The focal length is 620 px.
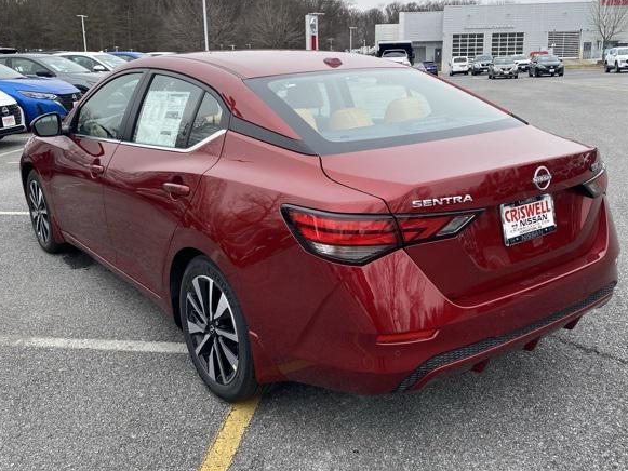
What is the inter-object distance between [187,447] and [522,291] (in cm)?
155

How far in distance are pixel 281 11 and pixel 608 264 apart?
79530 millimetres

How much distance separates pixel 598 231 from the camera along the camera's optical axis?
2823 millimetres

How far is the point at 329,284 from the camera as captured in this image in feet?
7.29

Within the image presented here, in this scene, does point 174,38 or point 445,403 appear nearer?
point 445,403

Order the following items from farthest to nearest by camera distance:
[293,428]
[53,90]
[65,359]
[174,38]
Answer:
[174,38] > [53,90] > [65,359] > [293,428]

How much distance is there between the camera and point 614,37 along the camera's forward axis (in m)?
74.8

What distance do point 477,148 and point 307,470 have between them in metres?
1.49

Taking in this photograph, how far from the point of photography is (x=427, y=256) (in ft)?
7.30

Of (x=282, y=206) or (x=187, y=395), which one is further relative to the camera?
(x=187, y=395)

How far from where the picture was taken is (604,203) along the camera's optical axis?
2887 millimetres

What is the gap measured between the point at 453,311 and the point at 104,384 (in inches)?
75.5

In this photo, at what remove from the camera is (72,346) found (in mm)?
3649

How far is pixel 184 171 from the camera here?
2.94m

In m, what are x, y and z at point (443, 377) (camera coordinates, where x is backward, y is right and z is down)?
(-2.37, 0.50, 0.55)

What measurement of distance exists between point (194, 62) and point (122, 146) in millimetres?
687

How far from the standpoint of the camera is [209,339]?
299cm

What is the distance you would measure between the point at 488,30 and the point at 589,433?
8338cm

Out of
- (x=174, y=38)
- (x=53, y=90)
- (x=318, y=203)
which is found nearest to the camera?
(x=318, y=203)

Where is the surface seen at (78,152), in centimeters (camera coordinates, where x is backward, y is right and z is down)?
(-414, -157, -55)

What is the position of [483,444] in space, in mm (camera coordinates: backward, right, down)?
(-2587, 716, 882)

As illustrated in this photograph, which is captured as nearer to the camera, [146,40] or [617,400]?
[617,400]

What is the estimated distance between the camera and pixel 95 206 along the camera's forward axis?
3915 mm
